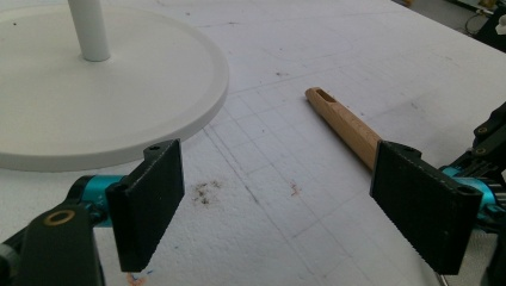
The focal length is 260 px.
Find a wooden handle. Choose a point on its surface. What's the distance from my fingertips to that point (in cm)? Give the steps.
Where the fingertips would meet: pixel (275, 160), depth ≈ 11.4 cm
Wooden handle: pixel (359, 136), depth ≈ 19.1 cm
Ahead = object depth - fingertip depth = 19.1 - 11.4 = 7.7 cm
Right of the fingertips ≈ 6.9 cm
Down from the fingertips ≈ -1.2 cm
Total distance = √(ahead² + right² + down²) = √(7.7² + 6.9² + (-1.2)²) = 10.4 cm
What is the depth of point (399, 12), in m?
0.541
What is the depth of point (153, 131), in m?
0.162
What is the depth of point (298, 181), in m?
0.171
